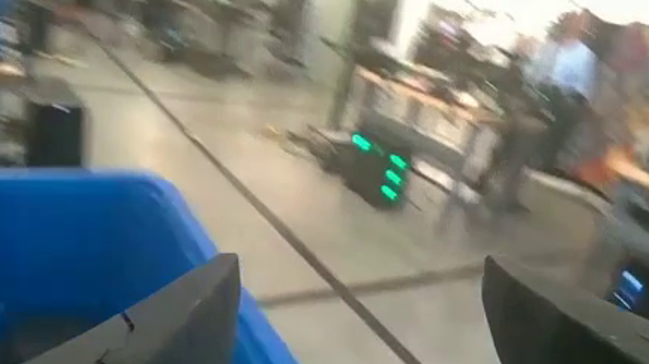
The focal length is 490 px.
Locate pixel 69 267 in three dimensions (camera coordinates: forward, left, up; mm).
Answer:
(509, 276, -92)

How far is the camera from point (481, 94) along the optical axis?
339.6 cm

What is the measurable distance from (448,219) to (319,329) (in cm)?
155.4

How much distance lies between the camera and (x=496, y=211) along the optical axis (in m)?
3.653

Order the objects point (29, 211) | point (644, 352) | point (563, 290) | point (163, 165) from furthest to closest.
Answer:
1. point (163, 165)
2. point (29, 211)
3. point (563, 290)
4. point (644, 352)

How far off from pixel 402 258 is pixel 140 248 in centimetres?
241.1

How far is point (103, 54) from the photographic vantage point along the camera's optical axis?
5.331 metres

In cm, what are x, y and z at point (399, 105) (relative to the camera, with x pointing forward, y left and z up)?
(400.3, -61.0, 62.1)

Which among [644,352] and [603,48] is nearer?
[644,352]

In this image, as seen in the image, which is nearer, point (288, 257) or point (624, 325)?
point (624, 325)

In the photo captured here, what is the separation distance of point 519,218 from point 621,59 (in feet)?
5.089

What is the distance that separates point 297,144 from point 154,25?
8.345ft

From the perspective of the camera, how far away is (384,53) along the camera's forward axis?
375.2 centimetres

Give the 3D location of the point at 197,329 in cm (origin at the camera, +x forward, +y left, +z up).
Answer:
(8.0, 2.2, -2.5)

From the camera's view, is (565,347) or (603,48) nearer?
(565,347)

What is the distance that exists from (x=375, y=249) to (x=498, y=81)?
5.004ft

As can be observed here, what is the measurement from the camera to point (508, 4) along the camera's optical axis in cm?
398.8

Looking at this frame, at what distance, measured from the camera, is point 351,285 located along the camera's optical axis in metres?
2.416

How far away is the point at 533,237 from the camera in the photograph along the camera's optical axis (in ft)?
11.718

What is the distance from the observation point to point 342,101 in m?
4.378

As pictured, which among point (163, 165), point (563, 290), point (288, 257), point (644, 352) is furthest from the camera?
point (163, 165)

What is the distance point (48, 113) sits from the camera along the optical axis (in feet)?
6.165

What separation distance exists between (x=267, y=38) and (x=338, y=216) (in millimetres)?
2907
